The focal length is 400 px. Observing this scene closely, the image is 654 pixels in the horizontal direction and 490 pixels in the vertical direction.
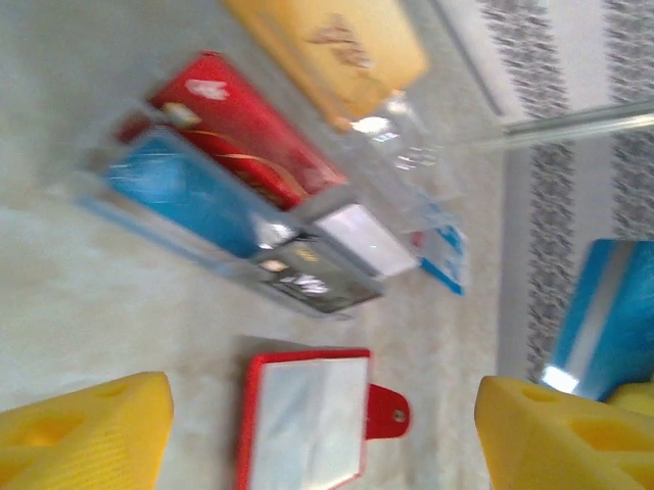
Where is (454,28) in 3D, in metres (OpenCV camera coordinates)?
(0.188, -0.310, 0.560)

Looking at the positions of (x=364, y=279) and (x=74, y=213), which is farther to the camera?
(x=364, y=279)

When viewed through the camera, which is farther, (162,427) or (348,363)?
(348,363)

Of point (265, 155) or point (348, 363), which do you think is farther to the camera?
point (348, 363)

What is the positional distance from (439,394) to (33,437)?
489 millimetres

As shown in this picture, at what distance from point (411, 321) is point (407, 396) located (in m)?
0.079

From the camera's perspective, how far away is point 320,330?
305 millimetres

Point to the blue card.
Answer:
(608, 306)

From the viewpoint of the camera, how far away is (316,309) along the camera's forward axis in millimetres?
280

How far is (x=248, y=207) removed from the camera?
18.4 centimetres

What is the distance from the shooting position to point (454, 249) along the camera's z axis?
523 millimetres

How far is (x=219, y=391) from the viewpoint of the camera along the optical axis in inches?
9.02

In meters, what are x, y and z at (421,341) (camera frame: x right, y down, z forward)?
(0.114, 0.105, 0.452)

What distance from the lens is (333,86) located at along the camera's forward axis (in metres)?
0.183

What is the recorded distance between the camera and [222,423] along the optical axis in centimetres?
23.1

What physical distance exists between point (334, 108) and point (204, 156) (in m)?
0.068

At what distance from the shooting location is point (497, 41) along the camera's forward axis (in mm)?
583

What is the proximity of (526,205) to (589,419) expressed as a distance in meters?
0.819
